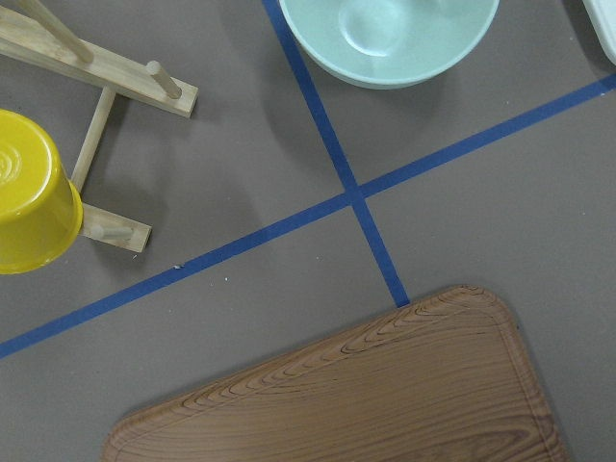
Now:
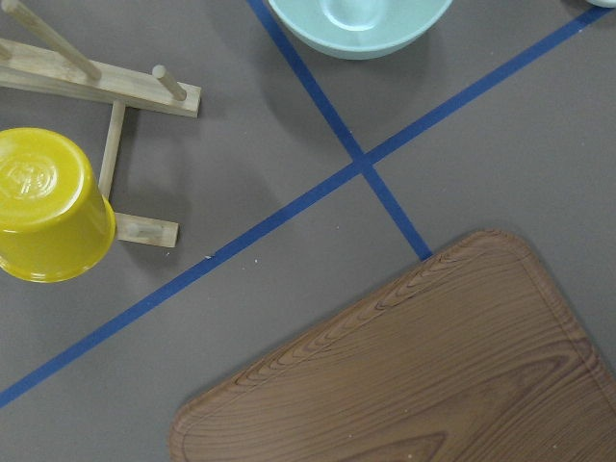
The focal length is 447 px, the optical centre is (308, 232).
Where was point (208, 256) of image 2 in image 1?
[177, 266]
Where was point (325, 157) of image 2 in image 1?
[316, 183]
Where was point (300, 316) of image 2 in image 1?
[263, 344]
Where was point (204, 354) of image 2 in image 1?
[156, 367]
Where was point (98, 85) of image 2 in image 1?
[89, 69]
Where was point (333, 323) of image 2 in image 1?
[295, 359]
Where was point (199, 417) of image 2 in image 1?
[139, 433]
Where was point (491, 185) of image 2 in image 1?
[482, 241]
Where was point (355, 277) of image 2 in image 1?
[326, 313]
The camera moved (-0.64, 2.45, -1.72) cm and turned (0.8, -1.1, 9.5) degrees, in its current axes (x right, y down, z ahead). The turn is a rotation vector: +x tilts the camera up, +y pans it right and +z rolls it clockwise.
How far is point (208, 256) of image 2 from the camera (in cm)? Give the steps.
In image 1: (177, 266)
Lens distortion: small
With the camera's turn undone = (177, 266) rotated by (-0.8, 1.1, -9.5) degrees = (194, 292)
Disparity in y = 292 - 256 = 36 px
Pixels from centre = 292 - 232 = 60 px
Depth = (focal length · move down - pixels from centre · move ahead) / disparity = (447 · 2.45 - 60 · (-1.72)) / 36 = (1095.15 - (-103.2)) / 36 = 1198.35 / 36 = 33.3 cm
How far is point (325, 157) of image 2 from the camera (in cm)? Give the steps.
In image 1: (316, 183)
Lens distortion: small
With the camera's turn undone = (316, 183) rotated by (-0.8, 1.1, -9.5) degrees = (317, 188)
Disparity in y = 188 - 157 = 31 px
Pixels from centre = 188 - 232 = -44 px
Depth = (focal length · move down - pixels from centre · move ahead) / disparity = (447 · 2.45 - (-44) · (-1.72)) / 31 = (1095.15 - 75.68) / 31 = 1019.47 / 31 = 32.9 cm
